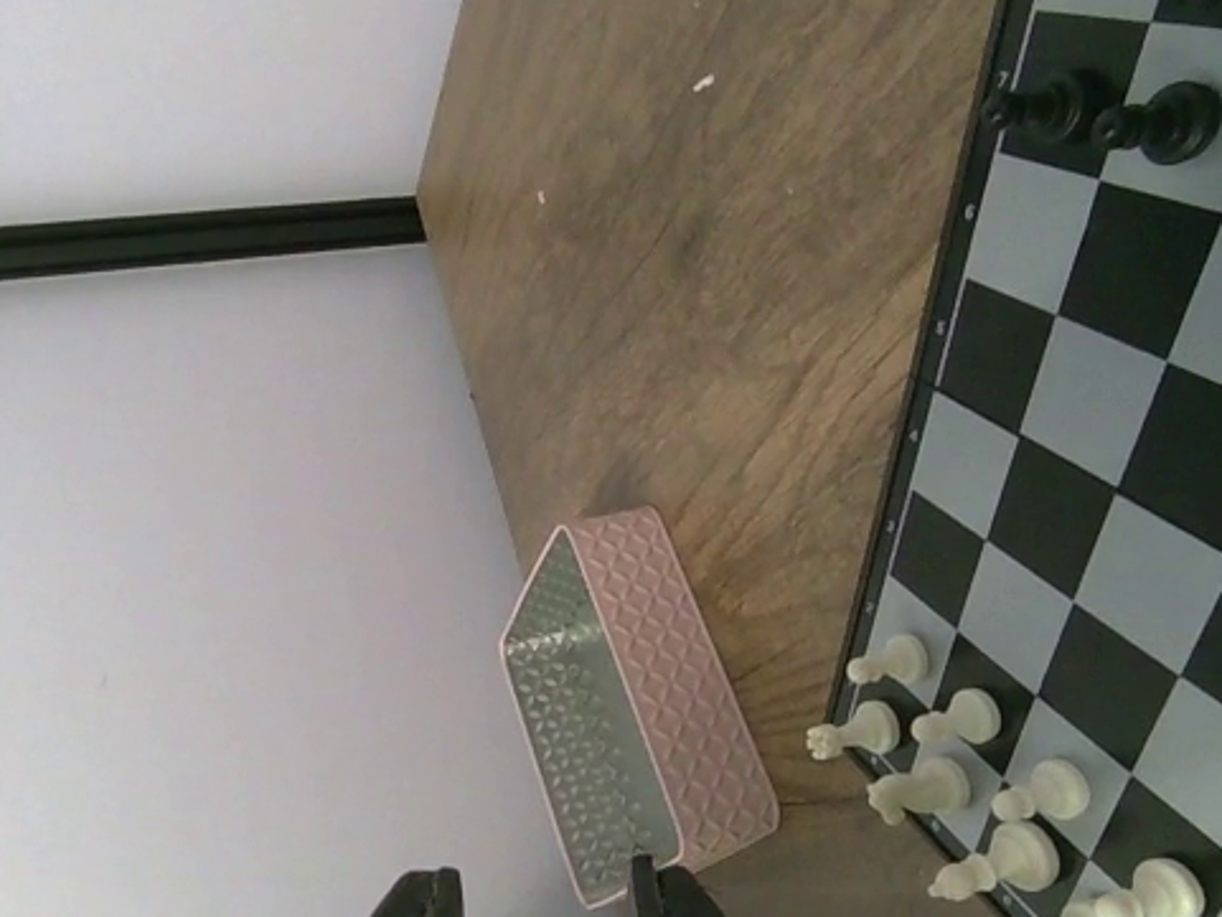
The true width of the small black pawn seen at x=1175, y=128 is 1.4 centimetres.
From one end to the other, the small black pawn seen at x=1175, y=128 is roughly 2.4 centimetres.
In this image, the depth of the small black pawn seen at x=1175, y=128 is roughly 19.7 centimetres.
